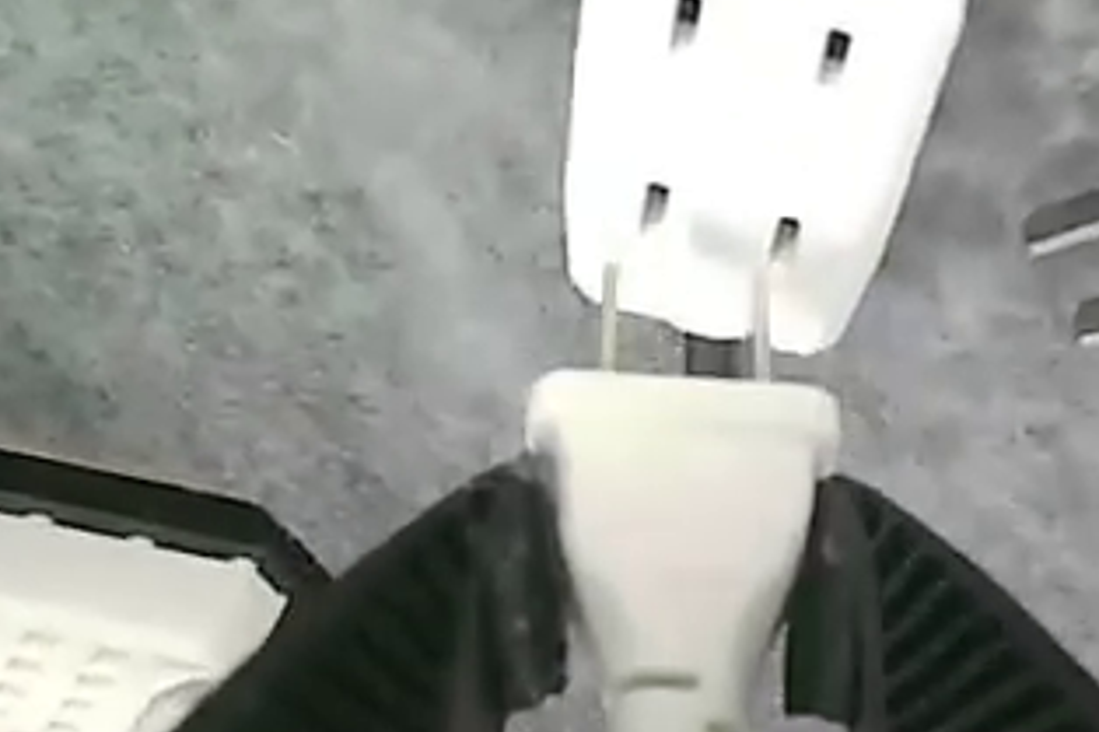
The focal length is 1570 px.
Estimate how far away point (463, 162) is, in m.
0.17
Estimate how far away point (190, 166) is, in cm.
18.0
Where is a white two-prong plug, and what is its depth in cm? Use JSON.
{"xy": [684, 443], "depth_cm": 13.2}
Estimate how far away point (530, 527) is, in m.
0.12
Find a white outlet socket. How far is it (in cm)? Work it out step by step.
Position in the image: (778, 61)
Endpoints: (575, 28), (928, 116)
Span in the image = √((928 - 575)² + (116 - 28)²) = 364 px
Actual span ≈ 3.2 cm
Depth = focal length · actual span / span in the image = 1570 · 3.2 / 364 = 13.8 cm
